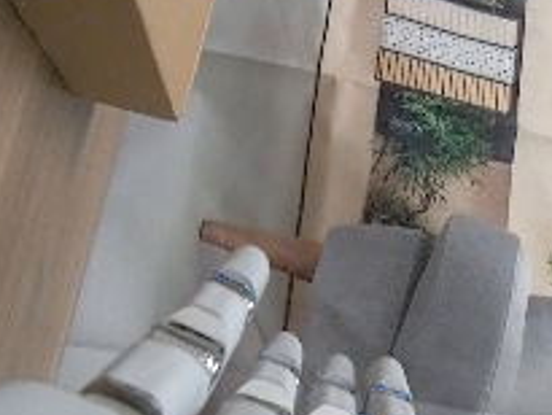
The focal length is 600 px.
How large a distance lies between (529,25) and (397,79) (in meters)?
0.140

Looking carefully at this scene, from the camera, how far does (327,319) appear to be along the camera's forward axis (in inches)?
21.00

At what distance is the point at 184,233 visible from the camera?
1.790ft

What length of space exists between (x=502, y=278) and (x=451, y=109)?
0.490 ft

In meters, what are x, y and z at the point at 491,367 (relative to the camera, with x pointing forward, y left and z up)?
(0.486, -0.186, -0.127)

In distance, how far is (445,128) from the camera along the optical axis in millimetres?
538

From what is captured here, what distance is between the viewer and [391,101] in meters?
0.552

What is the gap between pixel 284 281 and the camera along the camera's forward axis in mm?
546

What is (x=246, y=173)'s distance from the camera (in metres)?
0.558

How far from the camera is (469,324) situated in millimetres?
496

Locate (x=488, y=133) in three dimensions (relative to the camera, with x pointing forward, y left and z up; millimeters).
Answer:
(531, -191, 63)

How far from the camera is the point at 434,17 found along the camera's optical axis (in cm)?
57.1

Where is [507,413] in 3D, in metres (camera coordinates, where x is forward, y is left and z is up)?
(0.478, -0.200, -0.164)

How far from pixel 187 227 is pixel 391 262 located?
173 millimetres

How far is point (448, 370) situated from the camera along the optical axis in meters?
0.498
